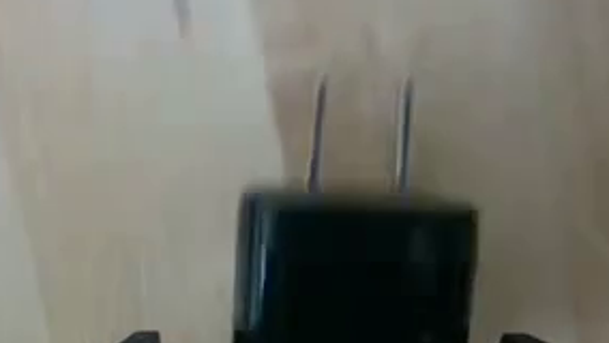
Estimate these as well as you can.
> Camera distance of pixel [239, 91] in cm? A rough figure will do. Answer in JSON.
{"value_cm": 13}
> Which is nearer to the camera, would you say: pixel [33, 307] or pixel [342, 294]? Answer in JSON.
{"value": "pixel [342, 294]"}
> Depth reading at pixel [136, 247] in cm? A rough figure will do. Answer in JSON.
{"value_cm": 13}
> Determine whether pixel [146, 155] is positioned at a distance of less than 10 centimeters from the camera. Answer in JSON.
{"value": false}
